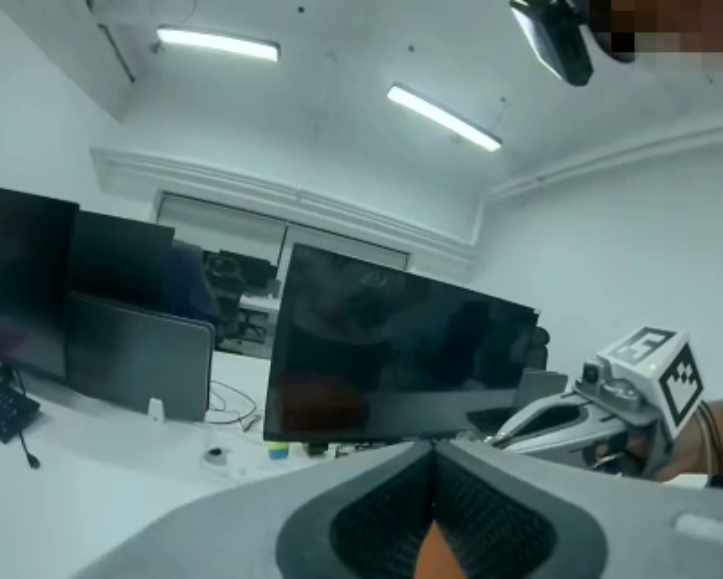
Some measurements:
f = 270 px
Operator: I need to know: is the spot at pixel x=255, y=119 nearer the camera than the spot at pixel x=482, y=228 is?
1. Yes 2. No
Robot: 1. Yes
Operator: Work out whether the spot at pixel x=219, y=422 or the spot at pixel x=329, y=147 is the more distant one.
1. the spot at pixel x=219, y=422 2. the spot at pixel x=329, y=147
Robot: 2. the spot at pixel x=329, y=147
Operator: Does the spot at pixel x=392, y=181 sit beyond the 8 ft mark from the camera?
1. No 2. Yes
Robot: 2. Yes
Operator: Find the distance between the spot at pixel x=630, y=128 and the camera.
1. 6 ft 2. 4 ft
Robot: 1. 6 ft
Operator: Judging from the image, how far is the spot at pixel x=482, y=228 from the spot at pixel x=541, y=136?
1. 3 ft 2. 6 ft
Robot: 2. 6 ft
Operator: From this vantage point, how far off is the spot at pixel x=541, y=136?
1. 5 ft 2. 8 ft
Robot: 2. 8 ft
